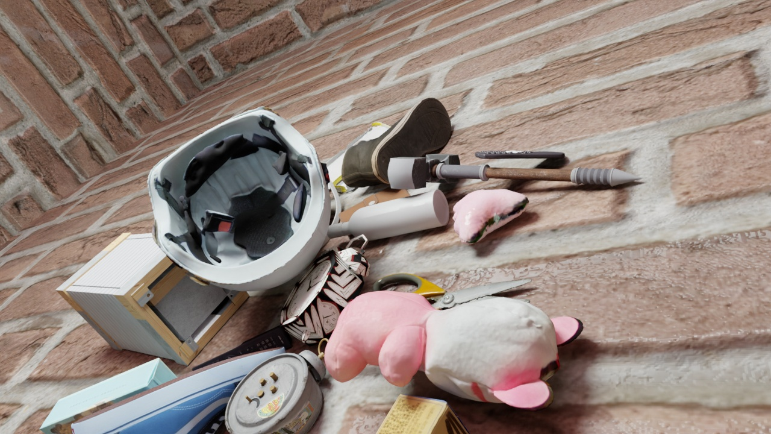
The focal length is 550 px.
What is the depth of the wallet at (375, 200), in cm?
91.3
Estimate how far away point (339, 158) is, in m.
1.085
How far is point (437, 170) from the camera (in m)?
0.723
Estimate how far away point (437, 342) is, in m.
0.461
